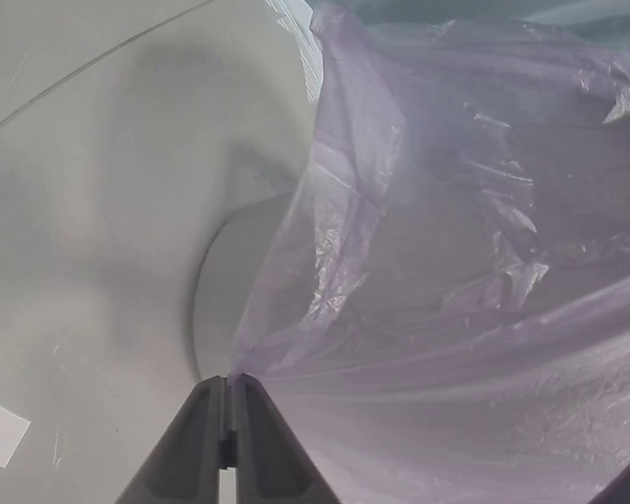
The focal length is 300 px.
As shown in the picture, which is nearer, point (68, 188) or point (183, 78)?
point (68, 188)

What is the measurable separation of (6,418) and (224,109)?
0.791 ft

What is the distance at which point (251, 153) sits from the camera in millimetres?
243

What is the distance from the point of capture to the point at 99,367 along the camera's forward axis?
0.113m

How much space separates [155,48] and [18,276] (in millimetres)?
169

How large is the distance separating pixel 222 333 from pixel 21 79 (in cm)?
17.1

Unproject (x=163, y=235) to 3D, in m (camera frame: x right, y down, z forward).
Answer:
(-0.085, -0.009, 0.155)

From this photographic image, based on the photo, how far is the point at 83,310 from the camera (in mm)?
110

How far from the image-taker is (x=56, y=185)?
10.0 centimetres

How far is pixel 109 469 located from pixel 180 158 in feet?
0.602

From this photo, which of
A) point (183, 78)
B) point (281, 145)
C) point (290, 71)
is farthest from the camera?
point (290, 71)

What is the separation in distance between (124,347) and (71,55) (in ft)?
0.524

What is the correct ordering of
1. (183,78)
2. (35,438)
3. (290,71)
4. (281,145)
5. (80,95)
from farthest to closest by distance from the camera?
(290,71) > (281,145) > (183,78) > (80,95) > (35,438)

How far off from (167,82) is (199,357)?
0.595 feet

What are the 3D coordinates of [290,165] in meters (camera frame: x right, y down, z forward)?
(-0.022, -0.088, 0.301)

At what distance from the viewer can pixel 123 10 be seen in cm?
13.1

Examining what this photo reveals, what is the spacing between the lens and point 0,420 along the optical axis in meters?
0.068

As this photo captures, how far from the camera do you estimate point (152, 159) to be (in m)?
0.151

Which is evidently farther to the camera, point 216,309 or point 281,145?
point 281,145

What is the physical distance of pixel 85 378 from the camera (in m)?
0.106

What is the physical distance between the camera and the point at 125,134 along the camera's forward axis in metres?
0.135

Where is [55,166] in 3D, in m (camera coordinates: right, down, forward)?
(-0.115, -0.038, 0.099)
